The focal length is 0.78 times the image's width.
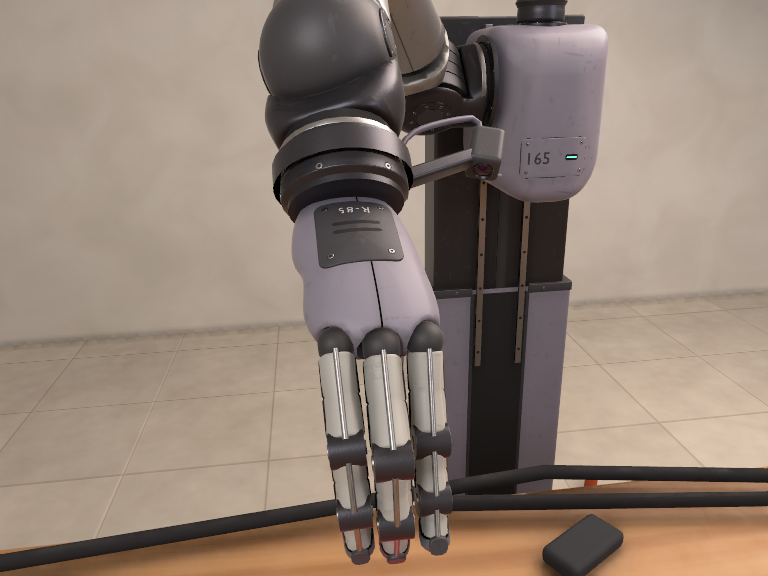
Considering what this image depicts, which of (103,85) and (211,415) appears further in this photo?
(103,85)

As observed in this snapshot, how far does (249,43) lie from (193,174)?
2.012ft

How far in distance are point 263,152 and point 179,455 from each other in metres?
1.36

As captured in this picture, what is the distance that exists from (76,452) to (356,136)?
6.961 feet

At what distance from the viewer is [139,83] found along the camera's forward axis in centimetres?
252.4

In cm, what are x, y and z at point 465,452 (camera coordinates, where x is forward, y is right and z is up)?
(113.8, 15.4, -31.2)

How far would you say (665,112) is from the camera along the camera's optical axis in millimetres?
2869

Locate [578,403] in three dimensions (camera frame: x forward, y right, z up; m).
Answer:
(2.237, 0.725, -0.430)

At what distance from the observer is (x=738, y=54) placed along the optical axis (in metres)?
2.82

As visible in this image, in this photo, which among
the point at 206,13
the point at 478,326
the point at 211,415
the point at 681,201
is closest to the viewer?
the point at 478,326

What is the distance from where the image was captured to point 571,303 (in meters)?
3.15

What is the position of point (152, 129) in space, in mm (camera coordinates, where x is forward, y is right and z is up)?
(2591, -999, 684)

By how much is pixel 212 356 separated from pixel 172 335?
1.147 ft

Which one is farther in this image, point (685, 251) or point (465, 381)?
point (685, 251)

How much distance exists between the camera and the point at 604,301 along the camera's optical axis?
10.402ft

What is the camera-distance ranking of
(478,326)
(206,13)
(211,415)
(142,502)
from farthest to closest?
1. (206,13)
2. (211,415)
3. (142,502)
4. (478,326)

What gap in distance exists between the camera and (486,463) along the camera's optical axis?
3.782 ft

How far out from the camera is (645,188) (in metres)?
2.99

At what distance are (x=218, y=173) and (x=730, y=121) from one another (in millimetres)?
2461

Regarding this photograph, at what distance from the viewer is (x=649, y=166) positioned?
9.680 ft

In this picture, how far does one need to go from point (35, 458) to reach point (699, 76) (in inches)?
125.27

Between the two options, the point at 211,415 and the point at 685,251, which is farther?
the point at 685,251

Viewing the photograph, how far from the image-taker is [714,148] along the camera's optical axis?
116.69 inches
